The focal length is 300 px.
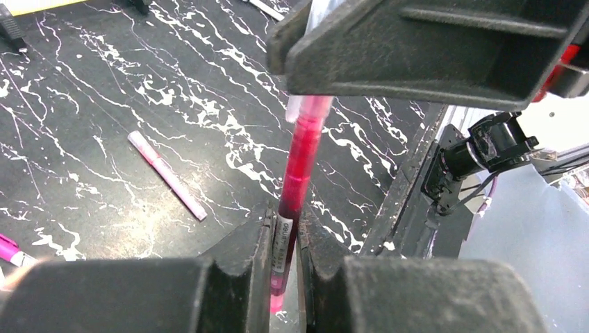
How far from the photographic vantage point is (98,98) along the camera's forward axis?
1.078ft

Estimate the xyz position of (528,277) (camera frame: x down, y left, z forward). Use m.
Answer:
(0.198, -0.441, 0.545)

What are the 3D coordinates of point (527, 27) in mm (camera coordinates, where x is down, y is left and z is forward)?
(-41, -69, 86)

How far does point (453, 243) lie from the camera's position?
1.593 ft

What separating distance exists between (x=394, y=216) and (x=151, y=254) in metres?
0.34

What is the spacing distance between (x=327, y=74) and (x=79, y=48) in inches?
14.81

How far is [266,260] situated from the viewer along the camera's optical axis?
0.10 metres

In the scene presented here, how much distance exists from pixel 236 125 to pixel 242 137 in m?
0.02

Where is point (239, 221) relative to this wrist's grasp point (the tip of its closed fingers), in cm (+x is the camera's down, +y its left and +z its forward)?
(4.2, 5.4, 19.7)

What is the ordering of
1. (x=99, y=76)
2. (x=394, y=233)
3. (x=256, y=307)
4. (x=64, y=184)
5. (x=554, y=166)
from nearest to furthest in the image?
1. (x=256, y=307)
2. (x=64, y=184)
3. (x=99, y=76)
4. (x=394, y=233)
5. (x=554, y=166)

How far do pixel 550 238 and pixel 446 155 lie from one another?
0.33 meters

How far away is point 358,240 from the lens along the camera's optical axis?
0.41 metres

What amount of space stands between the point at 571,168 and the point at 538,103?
438mm

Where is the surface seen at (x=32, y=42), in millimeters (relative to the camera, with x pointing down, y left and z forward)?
(-137, 277, 321)

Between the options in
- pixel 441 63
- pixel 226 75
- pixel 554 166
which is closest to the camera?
pixel 441 63

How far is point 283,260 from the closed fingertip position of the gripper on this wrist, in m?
0.03

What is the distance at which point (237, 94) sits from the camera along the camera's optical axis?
0.41 metres

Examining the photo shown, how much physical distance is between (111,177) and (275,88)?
251 mm

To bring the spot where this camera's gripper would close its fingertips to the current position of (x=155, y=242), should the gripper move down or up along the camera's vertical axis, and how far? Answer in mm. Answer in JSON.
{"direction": "down", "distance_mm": 56}

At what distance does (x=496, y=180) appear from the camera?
599 millimetres

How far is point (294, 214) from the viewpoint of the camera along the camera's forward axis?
11.5cm

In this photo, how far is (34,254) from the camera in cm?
25.5

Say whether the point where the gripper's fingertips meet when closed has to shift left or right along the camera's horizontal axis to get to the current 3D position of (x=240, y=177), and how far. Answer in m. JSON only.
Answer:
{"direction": "left", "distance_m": 0.057}

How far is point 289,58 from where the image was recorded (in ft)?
0.27

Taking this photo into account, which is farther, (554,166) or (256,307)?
(554,166)

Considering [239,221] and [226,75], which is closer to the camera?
[239,221]

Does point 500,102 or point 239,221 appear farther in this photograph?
point 239,221
